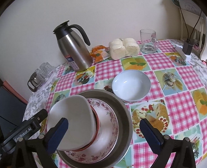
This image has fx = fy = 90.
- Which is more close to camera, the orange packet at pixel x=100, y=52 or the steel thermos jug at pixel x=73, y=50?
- the steel thermos jug
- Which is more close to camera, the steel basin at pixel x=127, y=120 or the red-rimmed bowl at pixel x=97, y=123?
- the red-rimmed bowl
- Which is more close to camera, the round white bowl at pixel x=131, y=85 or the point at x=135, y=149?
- the point at x=135, y=149
